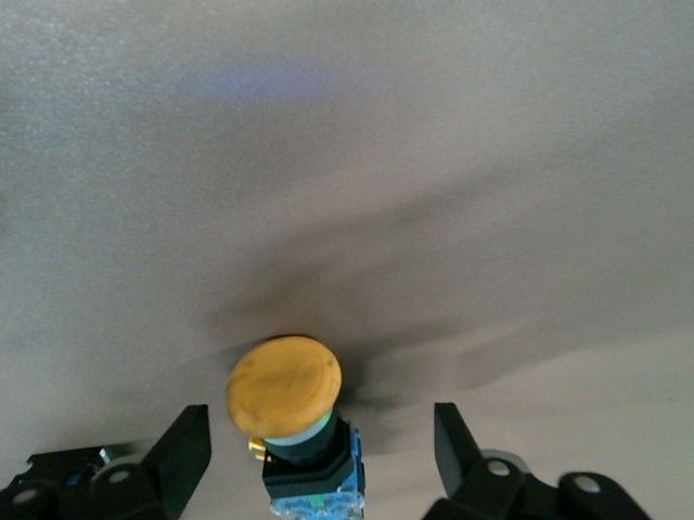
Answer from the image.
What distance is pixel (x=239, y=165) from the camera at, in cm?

11.9

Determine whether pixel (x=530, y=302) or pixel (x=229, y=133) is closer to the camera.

pixel (x=229, y=133)

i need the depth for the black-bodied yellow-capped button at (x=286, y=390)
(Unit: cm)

13.3

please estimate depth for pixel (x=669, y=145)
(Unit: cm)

12.0

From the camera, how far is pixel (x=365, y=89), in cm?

10.9

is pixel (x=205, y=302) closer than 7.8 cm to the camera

No.

